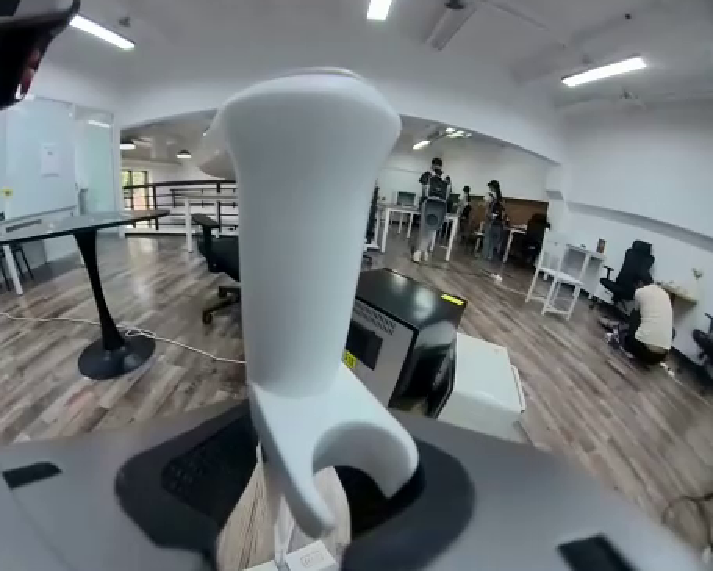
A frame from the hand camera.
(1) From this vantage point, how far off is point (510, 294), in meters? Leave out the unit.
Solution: 2.693
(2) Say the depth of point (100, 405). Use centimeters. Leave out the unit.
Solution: 51.3
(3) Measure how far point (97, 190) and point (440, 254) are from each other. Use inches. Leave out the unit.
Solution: 238.9
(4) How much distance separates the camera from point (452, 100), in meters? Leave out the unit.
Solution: 3.015
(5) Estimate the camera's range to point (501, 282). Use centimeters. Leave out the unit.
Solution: 313.2
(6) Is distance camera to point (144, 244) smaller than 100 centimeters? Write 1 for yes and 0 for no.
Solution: 0
